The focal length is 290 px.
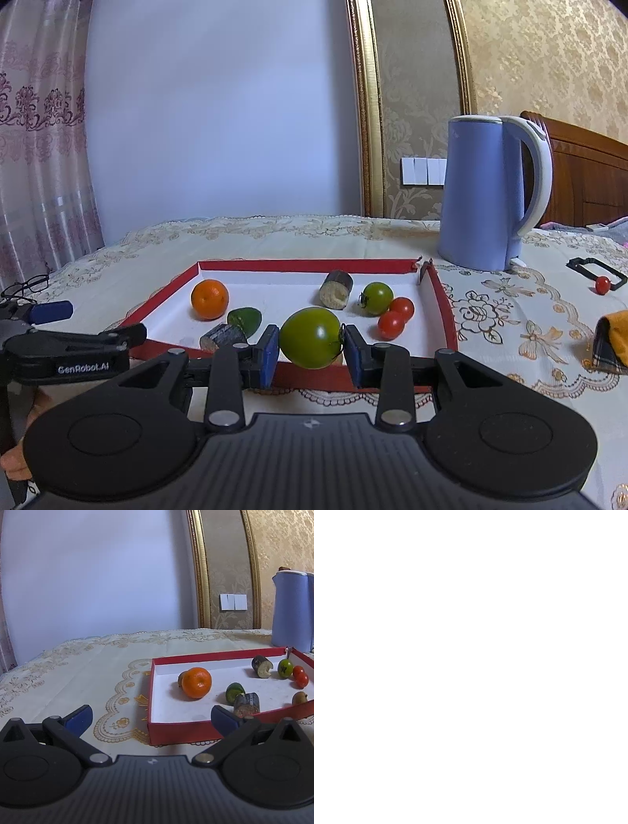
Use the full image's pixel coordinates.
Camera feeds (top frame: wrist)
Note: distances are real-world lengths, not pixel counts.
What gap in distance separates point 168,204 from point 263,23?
83.4 cm

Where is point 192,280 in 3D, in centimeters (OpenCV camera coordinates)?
(-17.2, 2.6, 40.1)

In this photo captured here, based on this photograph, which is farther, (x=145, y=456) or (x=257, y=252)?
(x=257, y=252)

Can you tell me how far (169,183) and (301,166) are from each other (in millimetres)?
552

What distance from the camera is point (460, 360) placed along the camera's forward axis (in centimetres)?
7.8

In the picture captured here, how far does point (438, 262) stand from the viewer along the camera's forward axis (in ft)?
1.452

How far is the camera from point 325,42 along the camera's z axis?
84.3 centimetres

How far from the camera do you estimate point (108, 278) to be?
0.473 m

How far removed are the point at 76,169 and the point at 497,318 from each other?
1615 mm

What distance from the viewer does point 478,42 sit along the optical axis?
0.733 meters

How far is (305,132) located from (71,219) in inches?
44.97

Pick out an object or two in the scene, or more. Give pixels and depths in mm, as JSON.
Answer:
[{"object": "green tomato", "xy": [310, 337], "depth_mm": 131}]

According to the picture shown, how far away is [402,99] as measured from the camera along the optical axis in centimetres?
82.4

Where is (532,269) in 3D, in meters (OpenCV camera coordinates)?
(0.359, 0.012, 0.378)

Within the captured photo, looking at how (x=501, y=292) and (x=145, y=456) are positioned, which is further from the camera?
(x=501, y=292)

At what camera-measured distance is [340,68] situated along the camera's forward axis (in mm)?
879

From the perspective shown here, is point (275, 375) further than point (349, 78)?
No

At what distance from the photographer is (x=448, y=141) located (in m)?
0.408
